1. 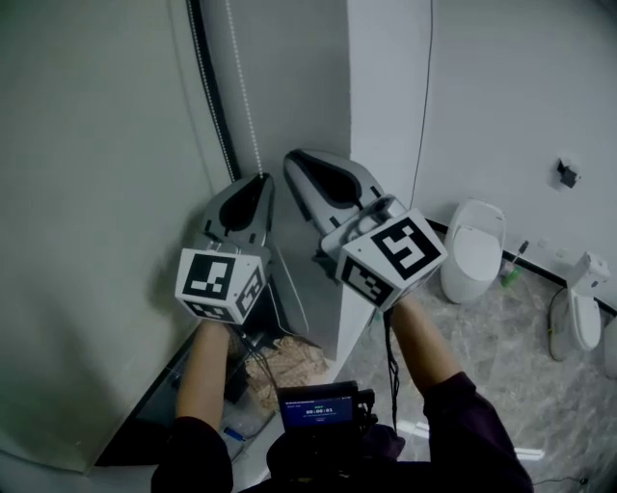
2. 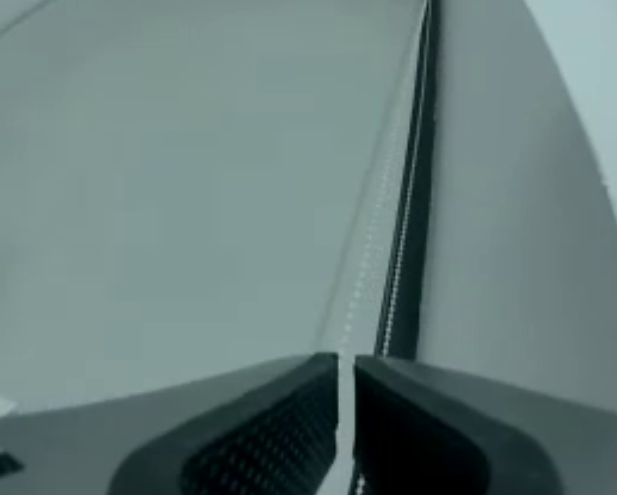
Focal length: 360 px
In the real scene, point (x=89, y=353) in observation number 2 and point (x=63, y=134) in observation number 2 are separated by 27 cm, point to point.
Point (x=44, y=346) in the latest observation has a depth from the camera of 28 cm.
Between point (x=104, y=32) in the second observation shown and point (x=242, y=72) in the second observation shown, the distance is 28 cm.
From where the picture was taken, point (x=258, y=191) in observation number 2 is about 36 cm away.
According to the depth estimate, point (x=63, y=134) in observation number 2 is 38 cm from the camera.
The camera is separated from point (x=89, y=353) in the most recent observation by 28 cm.
